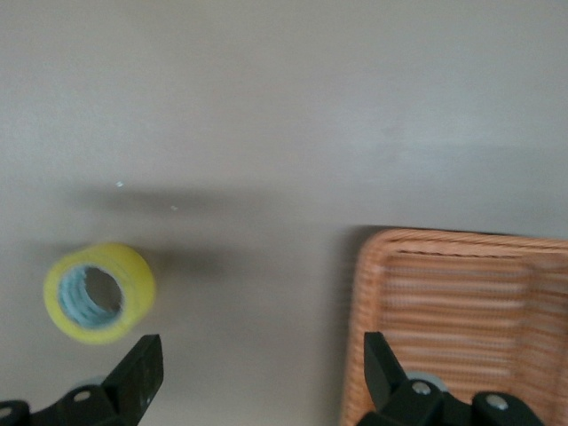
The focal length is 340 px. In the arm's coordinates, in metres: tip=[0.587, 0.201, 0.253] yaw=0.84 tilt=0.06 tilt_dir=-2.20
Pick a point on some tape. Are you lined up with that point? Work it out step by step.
Tape: pixel (93, 323)
Going straight down, the gripper lands at: (287, 239)
Gap right in the image ≈ -0.213 m
Gap up in the image ≈ -0.083 m
Image right, in the arm's axes = (cos(yaw), sin(yaw)) = (cos(0.84), sin(0.84)) = (0.667, 0.745)
Image up, in the arm's axes = (-sin(yaw), cos(yaw)) = (-0.745, 0.667)
Move = gap right × image right + gap up × image up = -0.213 × (0.667, 0.745) + (-0.083) × (-0.745, 0.667) = (-0.080, -0.214) m
Goal = tip + move = (0.587, 0.201) + (-0.080, -0.214) = (0.507, -0.013) m
Length of the move = √((-0.080)² + (-0.214)²) = 0.228 m
Lined up (within 0.02 m)? 0.228 ≥ 0.02, so no
